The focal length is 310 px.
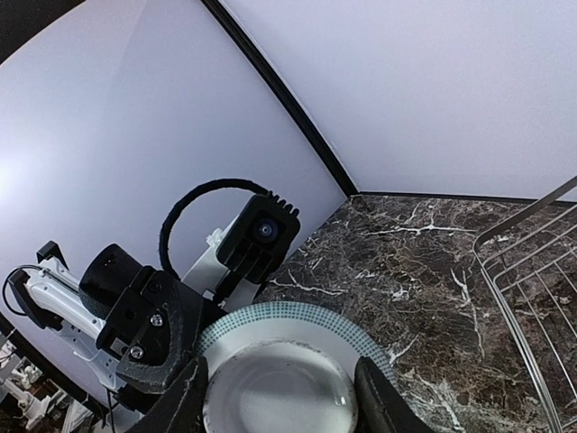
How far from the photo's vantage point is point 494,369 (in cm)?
26.3

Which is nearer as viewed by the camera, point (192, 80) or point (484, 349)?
point (484, 349)

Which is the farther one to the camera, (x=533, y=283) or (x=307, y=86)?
(x=307, y=86)

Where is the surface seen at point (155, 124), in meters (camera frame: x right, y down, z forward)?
(-0.312, -0.231, 0.709)

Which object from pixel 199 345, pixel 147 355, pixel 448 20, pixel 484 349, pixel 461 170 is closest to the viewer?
pixel 199 345

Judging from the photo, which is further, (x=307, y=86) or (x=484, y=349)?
(x=307, y=86)

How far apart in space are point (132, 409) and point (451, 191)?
0.815 m

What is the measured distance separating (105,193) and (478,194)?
0.834m

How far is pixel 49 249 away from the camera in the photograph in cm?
35.0

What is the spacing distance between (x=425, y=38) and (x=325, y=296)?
19.69 inches

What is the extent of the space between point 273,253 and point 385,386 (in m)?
0.125

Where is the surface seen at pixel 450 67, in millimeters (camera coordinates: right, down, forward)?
(271, -238, 401)

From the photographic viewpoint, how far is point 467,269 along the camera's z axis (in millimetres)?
407

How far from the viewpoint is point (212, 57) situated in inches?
29.62

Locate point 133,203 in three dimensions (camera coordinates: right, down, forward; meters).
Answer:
(-0.359, -0.034, 0.702)

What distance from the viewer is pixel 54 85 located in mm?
587

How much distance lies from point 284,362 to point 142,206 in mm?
708

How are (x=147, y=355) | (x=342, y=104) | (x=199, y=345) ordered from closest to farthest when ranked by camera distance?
(x=199, y=345)
(x=147, y=355)
(x=342, y=104)

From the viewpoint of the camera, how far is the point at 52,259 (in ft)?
1.122

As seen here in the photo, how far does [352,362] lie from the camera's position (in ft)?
0.309

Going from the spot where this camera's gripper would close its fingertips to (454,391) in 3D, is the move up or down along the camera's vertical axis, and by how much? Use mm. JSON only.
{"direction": "down", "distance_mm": 148}

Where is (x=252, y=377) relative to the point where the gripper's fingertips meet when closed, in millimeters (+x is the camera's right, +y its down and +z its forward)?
(-10, 3, 2)

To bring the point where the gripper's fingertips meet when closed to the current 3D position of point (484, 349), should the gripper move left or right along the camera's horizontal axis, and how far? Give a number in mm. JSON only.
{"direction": "right", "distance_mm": 246}

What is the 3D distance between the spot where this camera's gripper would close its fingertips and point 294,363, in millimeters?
6

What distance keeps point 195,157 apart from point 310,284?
1.384 ft

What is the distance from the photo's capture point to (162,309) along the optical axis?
0.526 ft

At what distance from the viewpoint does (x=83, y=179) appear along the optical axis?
645mm
